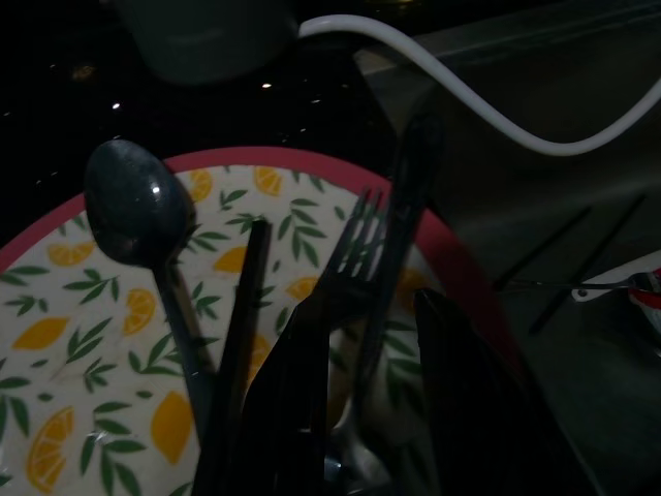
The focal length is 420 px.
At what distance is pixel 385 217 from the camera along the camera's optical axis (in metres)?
0.165

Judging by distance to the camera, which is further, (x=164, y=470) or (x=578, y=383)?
(x=578, y=383)

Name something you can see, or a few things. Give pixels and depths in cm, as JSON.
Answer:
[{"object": "dark spoon", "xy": [139, 211], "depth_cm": 16.9}, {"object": "fork", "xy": [356, 253], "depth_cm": 16.3}, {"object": "black chopstick", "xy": [244, 311], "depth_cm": 14.8}]

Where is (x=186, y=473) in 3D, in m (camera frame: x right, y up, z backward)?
(-0.045, -0.069, -0.128)

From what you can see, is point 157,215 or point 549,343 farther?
point 549,343

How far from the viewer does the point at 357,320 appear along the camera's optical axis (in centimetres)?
14.9

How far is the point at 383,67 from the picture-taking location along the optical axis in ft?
0.975

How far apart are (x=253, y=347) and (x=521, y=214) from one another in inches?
14.65

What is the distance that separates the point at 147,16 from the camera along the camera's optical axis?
0.227 meters

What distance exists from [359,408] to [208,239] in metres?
0.094

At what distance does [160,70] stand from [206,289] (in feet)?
0.554

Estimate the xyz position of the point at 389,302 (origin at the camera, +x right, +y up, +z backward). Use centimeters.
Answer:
(2.1, -1.9, -14.9)

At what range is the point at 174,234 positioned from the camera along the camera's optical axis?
0.565 ft

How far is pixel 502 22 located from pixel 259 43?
18.6cm

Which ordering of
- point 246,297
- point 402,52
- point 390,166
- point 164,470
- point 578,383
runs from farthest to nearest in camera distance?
1. point 578,383
2. point 402,52
3. point 390,166
4. point 246,297
5. point 164,470

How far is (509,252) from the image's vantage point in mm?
424

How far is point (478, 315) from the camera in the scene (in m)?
0.136

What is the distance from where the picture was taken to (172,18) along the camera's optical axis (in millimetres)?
225
